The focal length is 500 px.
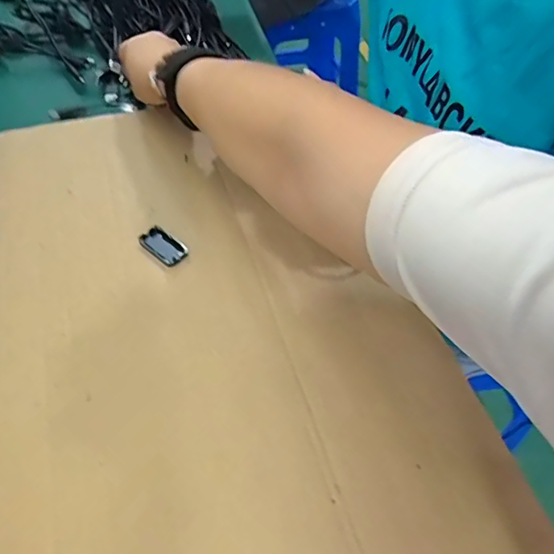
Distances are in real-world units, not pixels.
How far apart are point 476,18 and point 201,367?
0.319m

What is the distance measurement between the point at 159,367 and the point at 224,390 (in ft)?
0.164

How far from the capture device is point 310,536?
287mm

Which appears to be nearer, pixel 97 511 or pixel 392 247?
pixel 392 247

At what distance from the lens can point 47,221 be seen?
0.436 m

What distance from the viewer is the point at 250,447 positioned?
1.043 ft

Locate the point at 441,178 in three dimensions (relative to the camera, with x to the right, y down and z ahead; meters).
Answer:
(0.070, -0.042, 0.211)

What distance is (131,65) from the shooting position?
474 millimetres

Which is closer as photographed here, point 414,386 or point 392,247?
point 392,247

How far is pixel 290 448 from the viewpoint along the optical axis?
31.7cm

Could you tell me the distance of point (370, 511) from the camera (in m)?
0.296

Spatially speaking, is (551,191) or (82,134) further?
(82,134)

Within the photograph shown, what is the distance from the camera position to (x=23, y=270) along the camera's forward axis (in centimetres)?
40.1

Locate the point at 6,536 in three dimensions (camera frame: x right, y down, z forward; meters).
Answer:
(-0.155, 0.148, 0.286)

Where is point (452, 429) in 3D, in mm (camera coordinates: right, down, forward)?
(112, 98, 320)

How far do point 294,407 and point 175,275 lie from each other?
0.146 meters

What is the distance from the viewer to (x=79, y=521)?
291 mm

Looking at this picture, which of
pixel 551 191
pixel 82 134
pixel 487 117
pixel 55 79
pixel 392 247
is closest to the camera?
pixel 551 191

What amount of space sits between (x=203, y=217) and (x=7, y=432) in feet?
0.729

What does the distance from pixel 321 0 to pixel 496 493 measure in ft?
3.958

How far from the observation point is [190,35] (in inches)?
23.00

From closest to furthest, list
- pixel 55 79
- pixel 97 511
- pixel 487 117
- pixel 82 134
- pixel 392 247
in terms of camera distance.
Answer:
1. pixel 392 247
2. pixel 97 511
3. pixel 487 117
4. pixel 82 134
5. pixel 55 79

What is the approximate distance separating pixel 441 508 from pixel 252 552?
0.115 metres
